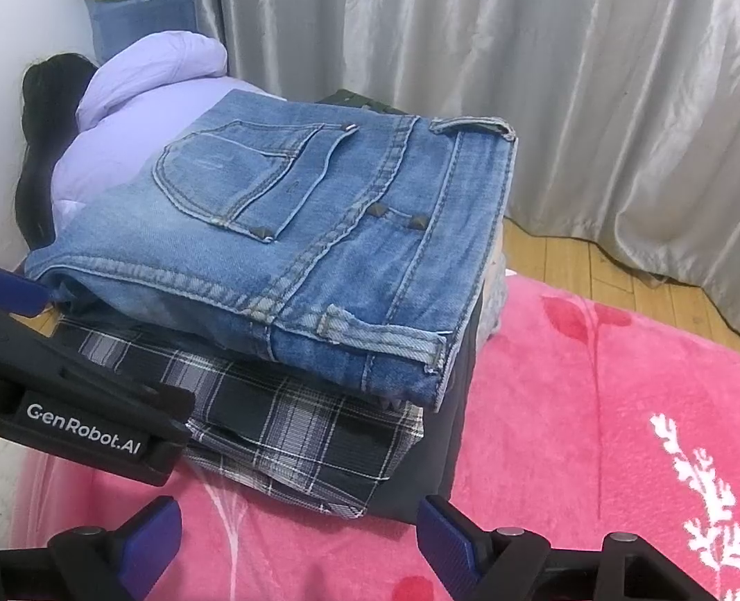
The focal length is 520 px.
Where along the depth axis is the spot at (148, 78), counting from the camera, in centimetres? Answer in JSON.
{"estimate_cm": 67.1}
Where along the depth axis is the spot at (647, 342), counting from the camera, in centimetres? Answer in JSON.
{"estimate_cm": 42.4}
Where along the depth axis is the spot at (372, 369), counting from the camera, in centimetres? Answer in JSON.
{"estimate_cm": 20.2}
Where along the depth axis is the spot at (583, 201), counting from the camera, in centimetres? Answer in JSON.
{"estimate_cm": 123.0}
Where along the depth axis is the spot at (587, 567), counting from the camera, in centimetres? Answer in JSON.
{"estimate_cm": 8.4}
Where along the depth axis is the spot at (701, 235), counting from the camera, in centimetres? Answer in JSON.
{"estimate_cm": 115.7}
